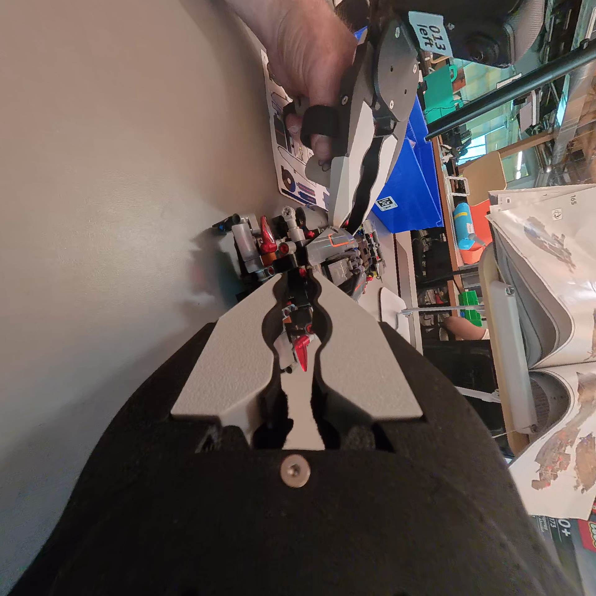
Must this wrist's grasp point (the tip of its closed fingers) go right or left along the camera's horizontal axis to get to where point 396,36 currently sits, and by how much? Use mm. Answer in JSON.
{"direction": "right", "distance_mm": 72}

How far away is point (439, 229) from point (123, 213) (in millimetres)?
2071

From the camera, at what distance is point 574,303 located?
0.997 ft

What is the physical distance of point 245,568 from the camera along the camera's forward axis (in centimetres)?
3.8

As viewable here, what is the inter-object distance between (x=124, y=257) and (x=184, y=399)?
0.105 meters

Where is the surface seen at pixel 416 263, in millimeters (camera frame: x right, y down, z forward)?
(922, -273, 1951)

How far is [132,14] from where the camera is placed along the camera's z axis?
0.158 metres

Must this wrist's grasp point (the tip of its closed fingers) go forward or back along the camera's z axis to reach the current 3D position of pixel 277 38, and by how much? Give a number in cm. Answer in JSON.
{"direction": "forward", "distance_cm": 4.9}

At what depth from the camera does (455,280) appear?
5.479 feet

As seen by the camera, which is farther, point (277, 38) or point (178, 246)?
point (277, 38)

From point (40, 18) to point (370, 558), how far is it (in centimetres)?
23.6

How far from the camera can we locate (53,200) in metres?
0.115

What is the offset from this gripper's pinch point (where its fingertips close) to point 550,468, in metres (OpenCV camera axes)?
(0.354, 0.255, 0.199)

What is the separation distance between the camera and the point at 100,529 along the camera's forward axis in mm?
42

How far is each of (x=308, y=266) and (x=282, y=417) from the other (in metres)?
0.133

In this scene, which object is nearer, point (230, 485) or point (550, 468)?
point (230, 485)

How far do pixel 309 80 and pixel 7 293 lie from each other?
0.239m

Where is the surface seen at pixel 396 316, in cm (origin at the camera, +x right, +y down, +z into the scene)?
(19.6, 3.6, 49.9)

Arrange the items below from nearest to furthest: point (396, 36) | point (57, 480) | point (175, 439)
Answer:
point (175, 439)
point (57, 480)
point (396, 36)

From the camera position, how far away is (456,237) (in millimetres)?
1929

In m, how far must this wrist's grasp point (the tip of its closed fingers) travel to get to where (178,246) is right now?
0.079

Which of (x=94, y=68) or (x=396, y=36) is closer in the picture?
(x=94, y=68)

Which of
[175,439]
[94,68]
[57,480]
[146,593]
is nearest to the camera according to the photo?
[146,593]

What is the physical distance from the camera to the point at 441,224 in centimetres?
51.1

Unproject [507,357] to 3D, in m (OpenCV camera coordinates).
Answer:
(0.290, 0.082, 0.347)

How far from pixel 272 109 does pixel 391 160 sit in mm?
137

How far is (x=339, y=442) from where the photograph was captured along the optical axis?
0.812 feet
